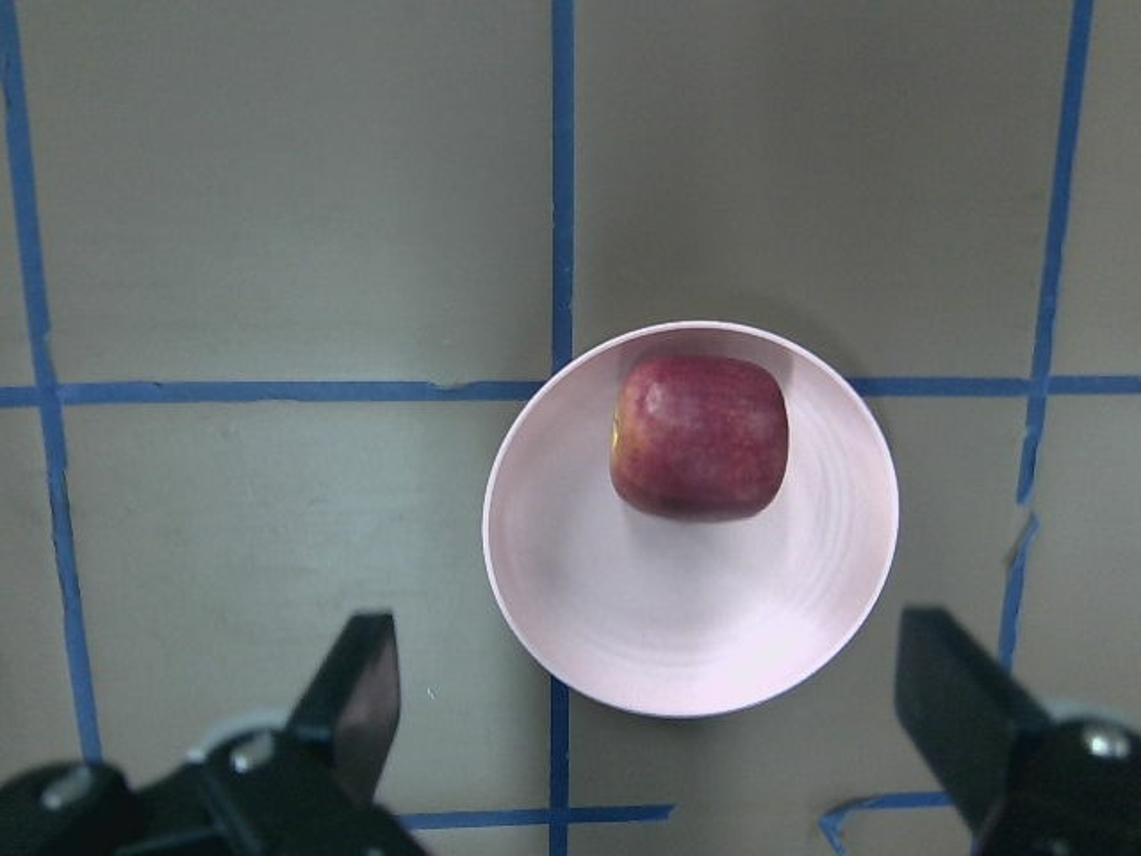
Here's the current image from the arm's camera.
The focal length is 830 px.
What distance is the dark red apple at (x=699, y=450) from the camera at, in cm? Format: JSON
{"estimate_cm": 33.1}
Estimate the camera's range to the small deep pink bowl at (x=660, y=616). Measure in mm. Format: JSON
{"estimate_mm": 429}
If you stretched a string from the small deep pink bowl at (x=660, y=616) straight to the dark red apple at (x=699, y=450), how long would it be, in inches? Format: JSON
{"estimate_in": 5.2}
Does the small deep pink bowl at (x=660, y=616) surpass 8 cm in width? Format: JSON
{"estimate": true}
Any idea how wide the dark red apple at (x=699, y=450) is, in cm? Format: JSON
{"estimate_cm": 7.0}
